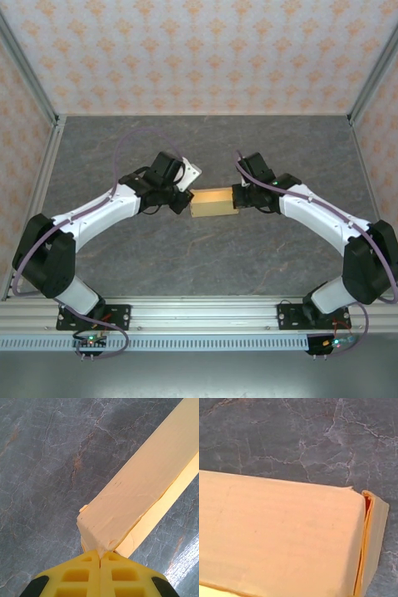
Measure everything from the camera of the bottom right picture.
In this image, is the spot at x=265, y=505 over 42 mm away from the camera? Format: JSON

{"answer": true}

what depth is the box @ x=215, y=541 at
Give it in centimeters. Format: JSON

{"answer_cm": 9}

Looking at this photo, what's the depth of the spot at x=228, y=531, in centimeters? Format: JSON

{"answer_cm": 9}

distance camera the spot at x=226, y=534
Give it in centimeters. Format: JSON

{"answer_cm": 9}

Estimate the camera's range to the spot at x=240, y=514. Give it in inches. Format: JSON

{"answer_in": 4}

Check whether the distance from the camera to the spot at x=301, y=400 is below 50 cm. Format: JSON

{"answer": true}

